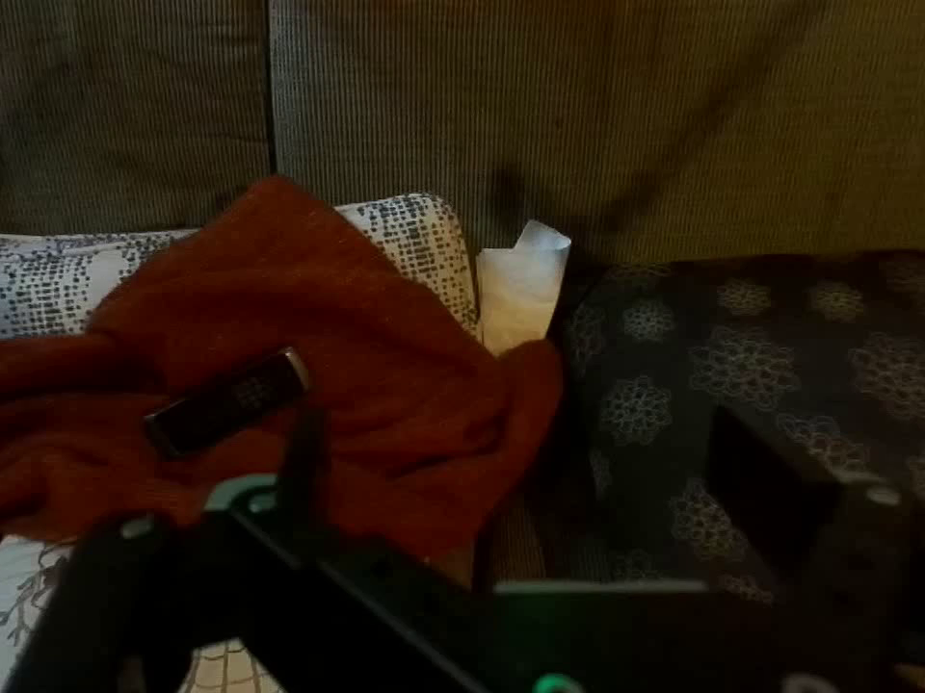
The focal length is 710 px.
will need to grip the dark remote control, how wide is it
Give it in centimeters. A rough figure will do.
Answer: ~5 cm.
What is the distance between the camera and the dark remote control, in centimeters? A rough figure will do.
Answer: ~66 cm.
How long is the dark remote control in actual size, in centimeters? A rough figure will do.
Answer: ~16 cm.
